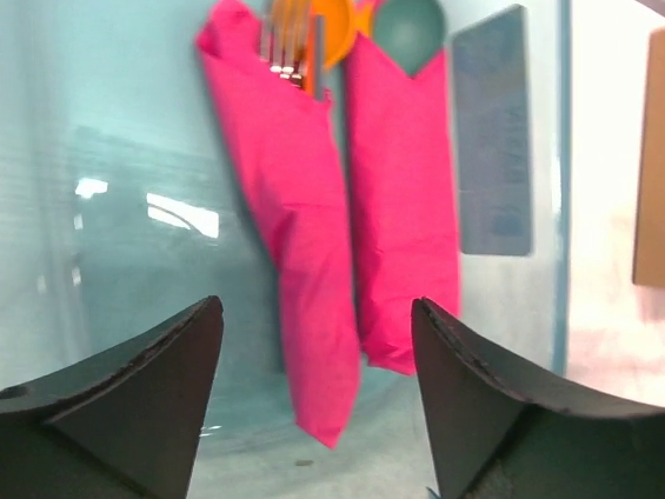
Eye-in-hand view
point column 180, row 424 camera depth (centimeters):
11.1
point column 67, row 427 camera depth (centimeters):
6.5
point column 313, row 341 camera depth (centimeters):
22.5
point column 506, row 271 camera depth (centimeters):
32.6
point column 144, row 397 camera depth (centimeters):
9.0
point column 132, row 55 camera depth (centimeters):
21.6
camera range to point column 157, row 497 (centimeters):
9.7
